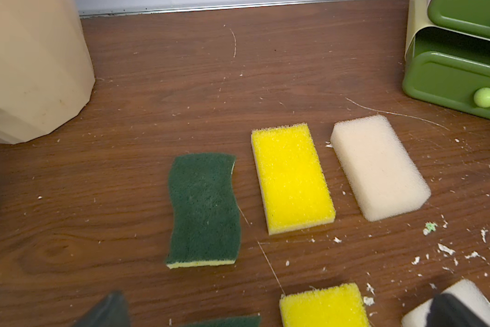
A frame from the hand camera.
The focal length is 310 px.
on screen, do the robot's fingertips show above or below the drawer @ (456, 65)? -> below
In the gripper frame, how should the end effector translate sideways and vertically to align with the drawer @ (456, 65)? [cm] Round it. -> 23cm to the right, then 3cm down
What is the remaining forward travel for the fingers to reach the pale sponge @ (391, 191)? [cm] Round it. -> around 20cm
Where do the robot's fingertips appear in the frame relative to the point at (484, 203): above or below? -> below
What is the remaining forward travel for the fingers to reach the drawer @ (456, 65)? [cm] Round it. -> around 32cm
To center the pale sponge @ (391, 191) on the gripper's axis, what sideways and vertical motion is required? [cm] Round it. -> 12cm to the right, then 13cm down
